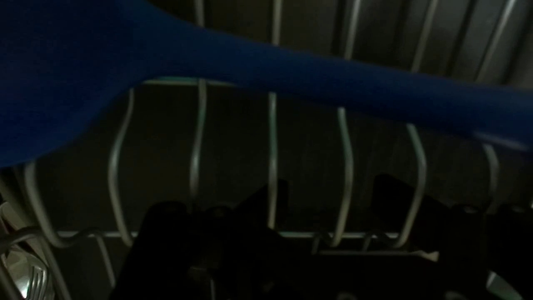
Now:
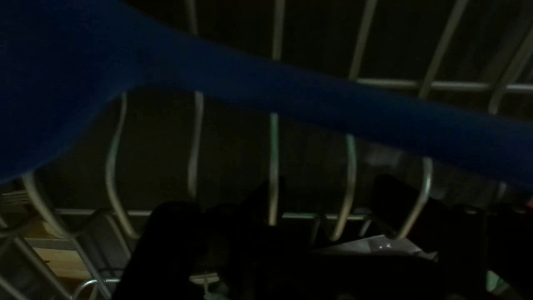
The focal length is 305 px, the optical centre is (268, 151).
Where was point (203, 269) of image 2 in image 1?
on the gripper
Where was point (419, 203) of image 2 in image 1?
on the gripper
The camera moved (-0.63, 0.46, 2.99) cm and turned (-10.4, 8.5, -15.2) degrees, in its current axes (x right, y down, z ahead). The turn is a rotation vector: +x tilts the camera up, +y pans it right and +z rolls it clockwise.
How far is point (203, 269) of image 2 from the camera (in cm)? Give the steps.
In image 1: it moves with the camera, so can't triangulate
Estimated depth ≈ 9.6 cm
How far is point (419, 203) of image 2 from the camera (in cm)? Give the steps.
In image 1: it moves with the camera, so can't triangulate
Estimated depth ≈ 12.3 cm
